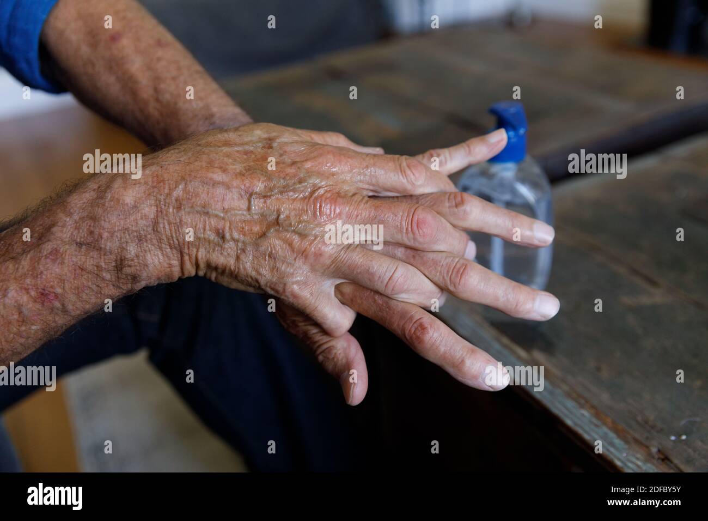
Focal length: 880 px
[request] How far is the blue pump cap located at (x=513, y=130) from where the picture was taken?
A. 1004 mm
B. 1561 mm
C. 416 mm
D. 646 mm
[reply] D.
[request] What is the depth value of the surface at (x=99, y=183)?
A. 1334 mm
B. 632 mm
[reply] B.
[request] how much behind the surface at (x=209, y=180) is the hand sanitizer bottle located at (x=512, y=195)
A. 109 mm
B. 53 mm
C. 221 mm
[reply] A.
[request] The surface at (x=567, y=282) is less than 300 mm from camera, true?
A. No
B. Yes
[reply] A.
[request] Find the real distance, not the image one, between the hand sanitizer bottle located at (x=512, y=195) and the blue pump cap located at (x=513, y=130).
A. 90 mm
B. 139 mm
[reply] A.
